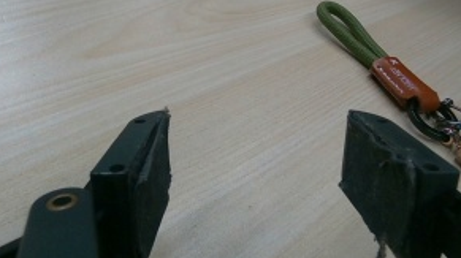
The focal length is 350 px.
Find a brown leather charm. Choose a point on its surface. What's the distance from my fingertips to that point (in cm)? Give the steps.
Where the fingertips would meet: at (258, 133), depth ≈ 11.4 cm
Brown leather charm: at (398, 79), depth ≈ 18.9 cm
Ahead = object depth - fingertip depth = 18.9 - 11.4 = 7.5 cm
Right of the fingertips ≈ 8.4 cm
Down from the fingertips ≈ -2.5 cm
Total distance = sqrt(ahead^2 + right^2 + down^2) = sqrt(7.5^2 + 8.4^2 + (-2.5)^2) = 11.5 cm
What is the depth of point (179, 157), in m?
0.143
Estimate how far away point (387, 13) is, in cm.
27.2
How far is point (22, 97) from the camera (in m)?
0.152
